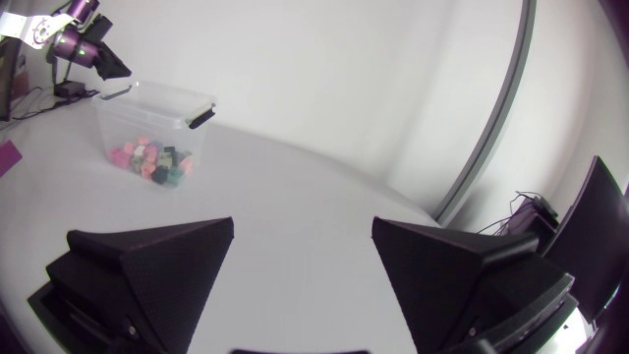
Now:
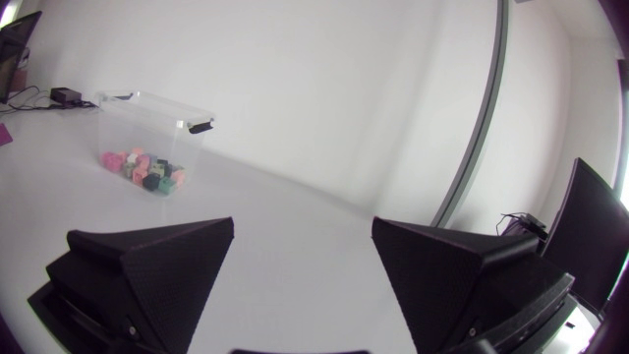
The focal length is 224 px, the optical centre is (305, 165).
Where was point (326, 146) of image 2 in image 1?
[339, 114]
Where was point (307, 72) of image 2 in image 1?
[315, 38]
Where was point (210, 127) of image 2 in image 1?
[212, 114]
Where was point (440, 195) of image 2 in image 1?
[456, 166]
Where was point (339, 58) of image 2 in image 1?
[350, 23]
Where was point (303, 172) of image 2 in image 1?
[315, 141]
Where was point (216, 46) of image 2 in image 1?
[216, 18]
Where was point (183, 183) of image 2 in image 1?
[191, 170]
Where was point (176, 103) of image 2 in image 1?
[177, 89]
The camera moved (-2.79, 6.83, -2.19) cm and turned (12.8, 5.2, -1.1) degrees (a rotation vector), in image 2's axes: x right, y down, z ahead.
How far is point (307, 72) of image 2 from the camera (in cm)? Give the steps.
Same point in image 1: (315, 38)
Lens distortion: too large to triangulate
Depth: about 72.4 cm
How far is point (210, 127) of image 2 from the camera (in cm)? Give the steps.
Same point in image 1: (212, 114)
Lens distortion: too large to triangulate
Depth: about 46.4 cm
